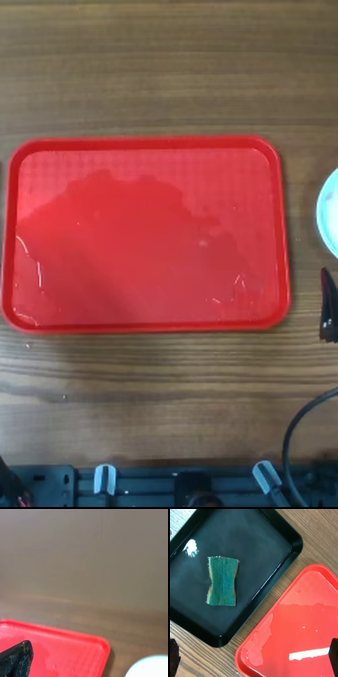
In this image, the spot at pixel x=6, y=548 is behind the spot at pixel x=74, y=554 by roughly five inches.
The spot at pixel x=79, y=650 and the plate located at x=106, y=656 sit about three inches from each other.
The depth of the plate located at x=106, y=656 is fourteen inches.
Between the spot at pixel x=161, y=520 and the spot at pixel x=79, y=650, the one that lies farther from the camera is the spot at pixel x=161, y=520.
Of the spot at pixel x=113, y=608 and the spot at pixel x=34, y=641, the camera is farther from the spot at pixel x=113, y=608.
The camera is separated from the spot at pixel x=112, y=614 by twenty-three inches.
